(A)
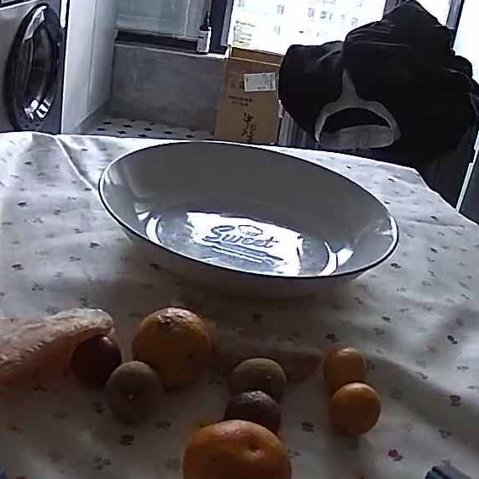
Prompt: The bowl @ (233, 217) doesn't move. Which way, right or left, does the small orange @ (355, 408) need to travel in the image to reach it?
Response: left

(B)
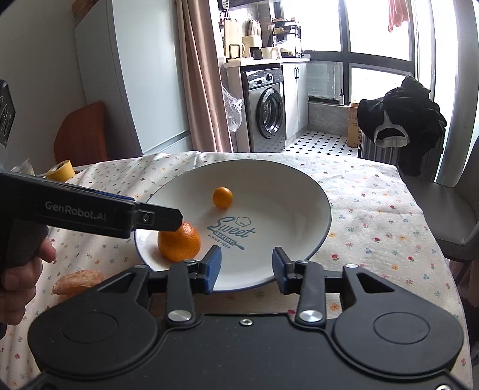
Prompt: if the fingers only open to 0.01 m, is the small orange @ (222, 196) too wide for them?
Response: yes

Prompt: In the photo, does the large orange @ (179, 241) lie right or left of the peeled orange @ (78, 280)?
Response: right

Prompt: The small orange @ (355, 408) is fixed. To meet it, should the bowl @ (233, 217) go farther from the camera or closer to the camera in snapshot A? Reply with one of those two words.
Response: closer

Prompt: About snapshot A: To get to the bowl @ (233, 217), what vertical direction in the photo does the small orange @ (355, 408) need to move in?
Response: up

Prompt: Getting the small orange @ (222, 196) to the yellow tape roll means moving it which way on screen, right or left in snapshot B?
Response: left

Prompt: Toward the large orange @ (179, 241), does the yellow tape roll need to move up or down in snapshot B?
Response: down

